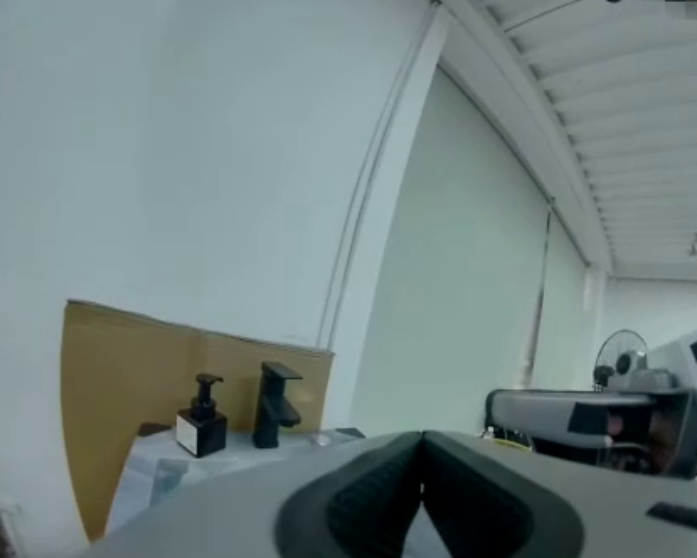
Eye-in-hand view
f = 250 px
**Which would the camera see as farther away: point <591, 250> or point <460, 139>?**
Point <591, 250>

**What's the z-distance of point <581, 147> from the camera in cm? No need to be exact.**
141 cm

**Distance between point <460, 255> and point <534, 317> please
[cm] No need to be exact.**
112 cm

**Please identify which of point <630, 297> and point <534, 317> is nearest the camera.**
Point <534, 317>

